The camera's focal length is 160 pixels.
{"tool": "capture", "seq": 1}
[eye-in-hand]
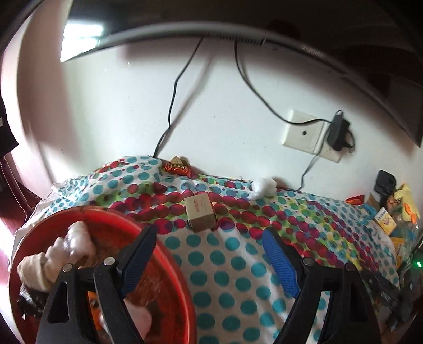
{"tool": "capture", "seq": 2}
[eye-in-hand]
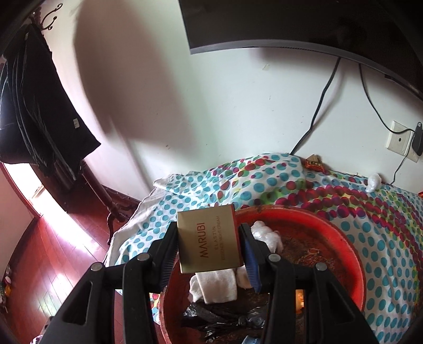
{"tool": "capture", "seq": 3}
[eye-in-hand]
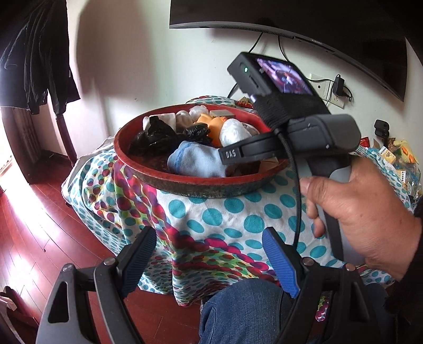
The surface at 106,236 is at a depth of 46.4 cm.
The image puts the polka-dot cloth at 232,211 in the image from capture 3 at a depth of 19.0 cm.
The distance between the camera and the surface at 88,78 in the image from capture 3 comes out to 61.8 cm.
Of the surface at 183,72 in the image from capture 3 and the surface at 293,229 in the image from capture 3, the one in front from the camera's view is the surface at 293,229 in the image from capture 3.
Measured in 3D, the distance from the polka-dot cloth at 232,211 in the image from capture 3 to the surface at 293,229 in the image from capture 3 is 8.1 cm.
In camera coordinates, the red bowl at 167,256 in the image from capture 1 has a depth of 19.0 cm.
